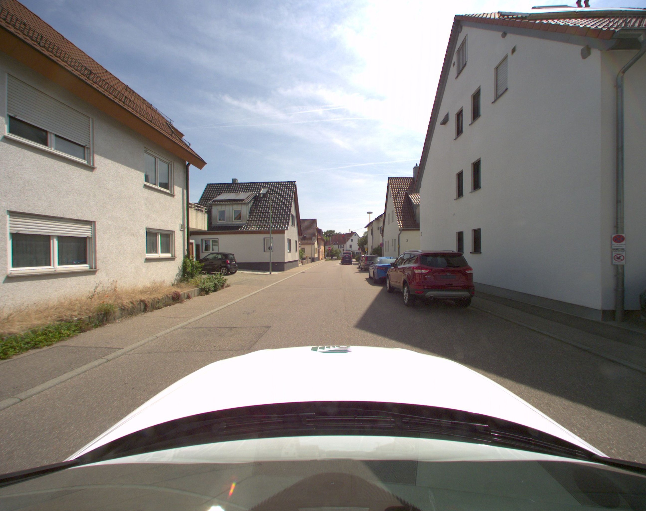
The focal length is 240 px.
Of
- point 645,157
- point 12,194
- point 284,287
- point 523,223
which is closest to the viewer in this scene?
point 12,194

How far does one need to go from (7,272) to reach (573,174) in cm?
1244

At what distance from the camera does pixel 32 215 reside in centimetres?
520

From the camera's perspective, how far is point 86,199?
20.5 feet

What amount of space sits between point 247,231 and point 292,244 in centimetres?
548

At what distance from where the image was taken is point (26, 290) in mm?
5023

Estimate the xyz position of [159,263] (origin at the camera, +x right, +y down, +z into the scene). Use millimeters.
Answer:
(-6099, 350, 8784)

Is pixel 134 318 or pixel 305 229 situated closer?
pixel 134 318

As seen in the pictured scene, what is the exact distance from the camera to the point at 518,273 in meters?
7.62

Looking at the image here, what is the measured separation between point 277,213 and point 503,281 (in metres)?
20.1

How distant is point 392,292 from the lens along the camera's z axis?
980 cm

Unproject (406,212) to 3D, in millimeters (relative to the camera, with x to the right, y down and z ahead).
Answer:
(7375, -3820, 22600)

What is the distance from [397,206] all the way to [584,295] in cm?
1836

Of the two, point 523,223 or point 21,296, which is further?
point 523,223

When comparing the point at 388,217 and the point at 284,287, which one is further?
the point at 388,217

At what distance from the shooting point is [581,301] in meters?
5.65

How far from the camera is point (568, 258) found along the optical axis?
5.97m

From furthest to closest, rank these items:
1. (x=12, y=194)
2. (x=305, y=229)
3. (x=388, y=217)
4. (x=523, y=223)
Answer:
(x=305, y=229)
(x=388, y=217)
(x=523, y=223)
(x=12, y=194)

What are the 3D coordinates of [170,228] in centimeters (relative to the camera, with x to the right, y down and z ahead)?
(-606, -96, 934)

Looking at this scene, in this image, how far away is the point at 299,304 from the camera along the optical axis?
7.69 m

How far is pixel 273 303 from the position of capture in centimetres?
803

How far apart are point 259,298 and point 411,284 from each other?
5.38 metres

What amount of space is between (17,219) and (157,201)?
3.91 meters
